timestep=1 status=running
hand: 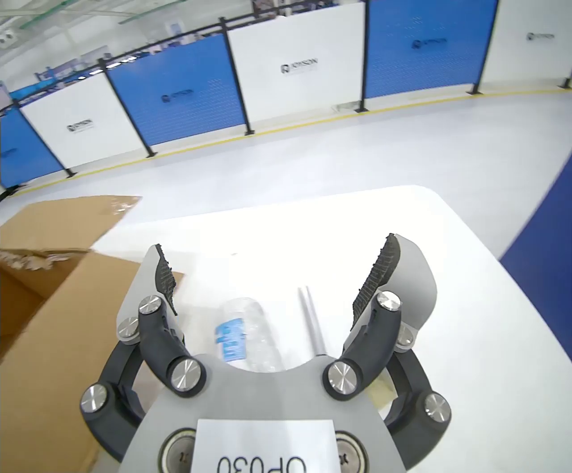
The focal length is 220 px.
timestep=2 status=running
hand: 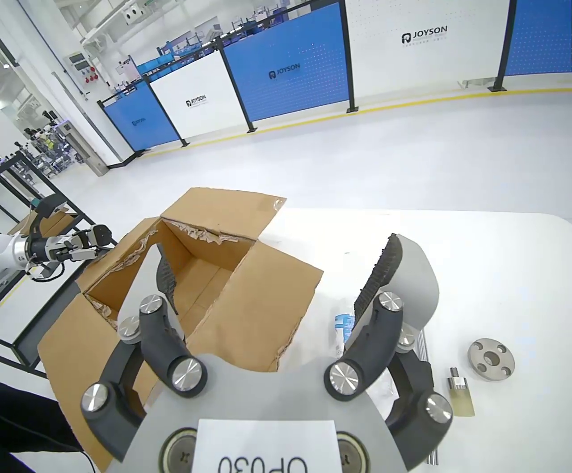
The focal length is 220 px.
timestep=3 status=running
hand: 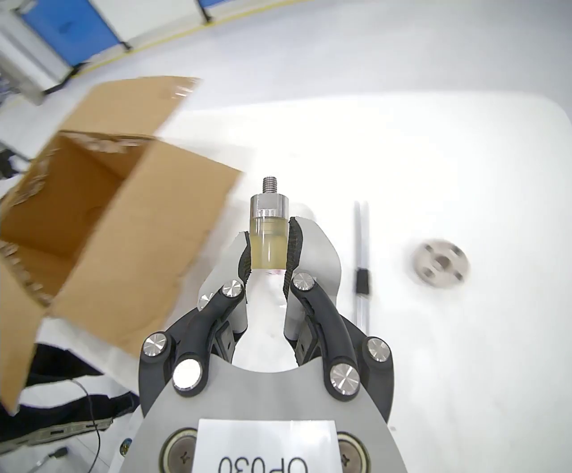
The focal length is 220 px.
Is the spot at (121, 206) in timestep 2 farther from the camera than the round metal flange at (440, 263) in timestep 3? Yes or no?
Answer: yes
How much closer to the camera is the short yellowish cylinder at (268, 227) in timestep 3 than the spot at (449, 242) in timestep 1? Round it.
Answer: 0.2 meters
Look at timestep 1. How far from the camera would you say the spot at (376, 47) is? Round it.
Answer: 2.2 meters
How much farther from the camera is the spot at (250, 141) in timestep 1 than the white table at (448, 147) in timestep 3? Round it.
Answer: 2.2 meters
